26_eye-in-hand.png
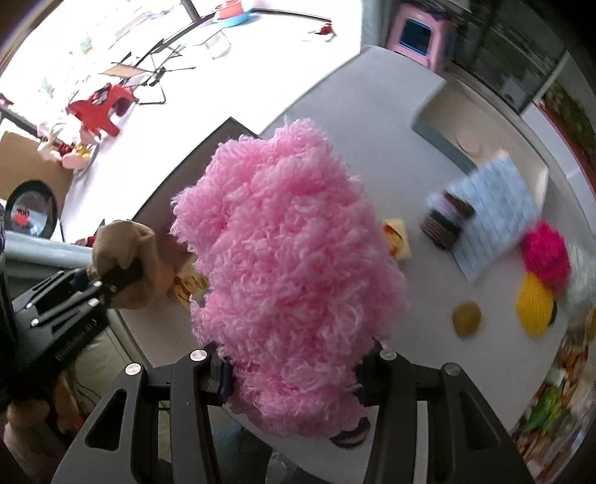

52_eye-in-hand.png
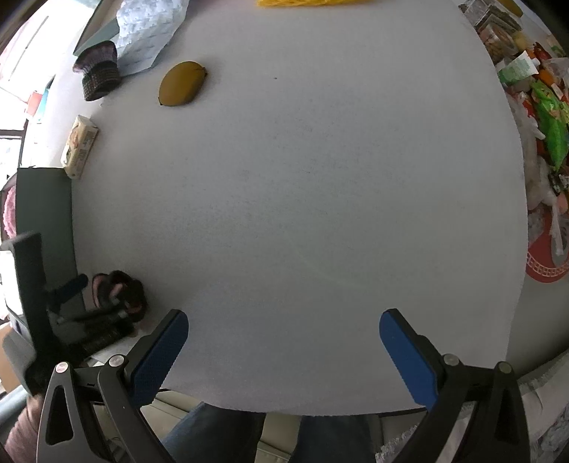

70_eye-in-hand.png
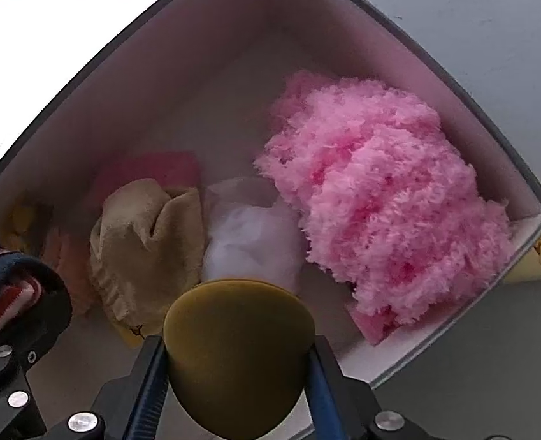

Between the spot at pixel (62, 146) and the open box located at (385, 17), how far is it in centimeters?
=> 17.8 cm
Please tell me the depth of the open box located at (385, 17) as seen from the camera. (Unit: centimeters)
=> 14.7 cm
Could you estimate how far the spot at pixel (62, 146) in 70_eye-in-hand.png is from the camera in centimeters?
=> 19.6 cm
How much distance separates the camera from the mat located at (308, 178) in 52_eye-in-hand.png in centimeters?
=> 16.0 cm
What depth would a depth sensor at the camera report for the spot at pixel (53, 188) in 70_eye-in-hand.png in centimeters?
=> 21.8 cm
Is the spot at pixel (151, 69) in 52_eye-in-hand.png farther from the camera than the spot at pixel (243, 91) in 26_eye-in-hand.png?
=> no
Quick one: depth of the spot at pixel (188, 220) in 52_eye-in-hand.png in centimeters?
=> 17.9 cm
